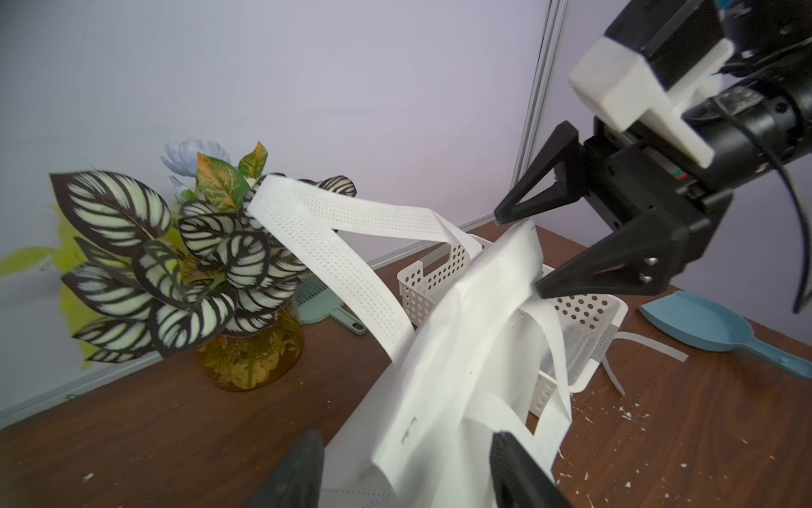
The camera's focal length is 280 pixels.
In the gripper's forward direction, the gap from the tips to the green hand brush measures 36.6 cm.
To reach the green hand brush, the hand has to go left.
